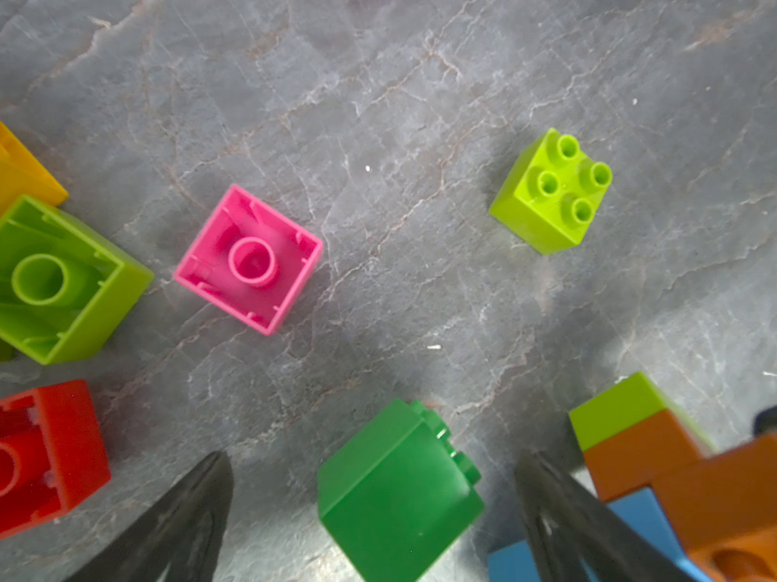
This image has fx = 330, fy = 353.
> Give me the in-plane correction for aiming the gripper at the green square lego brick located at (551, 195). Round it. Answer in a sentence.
For a straight-on approach to the green square lego brick located at (551, 195), shift the end effector 6 centimetres to the right and 6 centimetres up.
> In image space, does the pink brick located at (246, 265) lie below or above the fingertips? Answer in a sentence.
The pink brick located at (246, 265) appears above the fingertips in the frame.
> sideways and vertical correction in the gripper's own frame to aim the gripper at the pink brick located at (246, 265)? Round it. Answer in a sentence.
To center the pink brick located at (246, 265) on the tool axis, the gripper moves 4 centimetres to the left and 5 centimetres up.
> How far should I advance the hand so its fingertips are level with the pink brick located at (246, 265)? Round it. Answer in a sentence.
Counting only the direction the gripper points, the pink brick located at (246, 265) is ahead of the jaw tips by 4 centimetres.
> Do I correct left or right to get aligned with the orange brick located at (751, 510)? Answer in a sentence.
With respect to the fingers, the orange brick located at (751, 510) is located on the right.
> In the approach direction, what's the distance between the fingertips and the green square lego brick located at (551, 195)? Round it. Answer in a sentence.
Only counting the approach direction, the green square lego brick located at (551, 195) is forward of the fingertip plane by 6 centimetres.
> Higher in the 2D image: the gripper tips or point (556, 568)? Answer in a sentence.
The gripper tips are higher in the 2D image.
